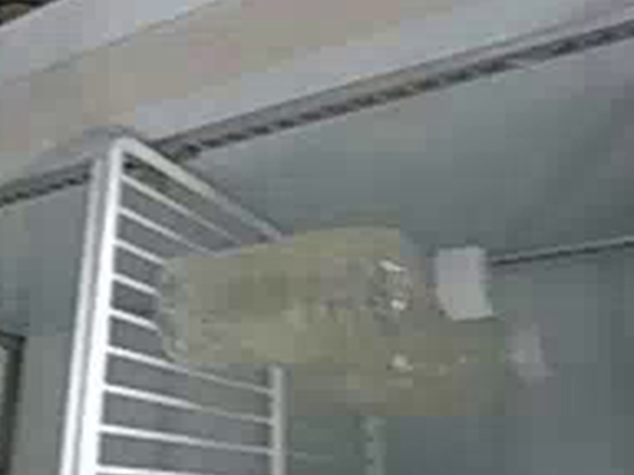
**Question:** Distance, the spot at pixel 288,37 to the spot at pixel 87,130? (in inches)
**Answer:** 4.8 inches

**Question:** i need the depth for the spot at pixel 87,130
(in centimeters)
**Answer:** 34.4 centimeters

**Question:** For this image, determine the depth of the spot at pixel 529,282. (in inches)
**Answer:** 23.0 inches

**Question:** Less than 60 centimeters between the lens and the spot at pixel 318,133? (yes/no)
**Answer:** yes

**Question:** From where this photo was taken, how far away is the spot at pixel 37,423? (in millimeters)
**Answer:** 800 millimeters

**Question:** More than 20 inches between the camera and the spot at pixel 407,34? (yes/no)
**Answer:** no

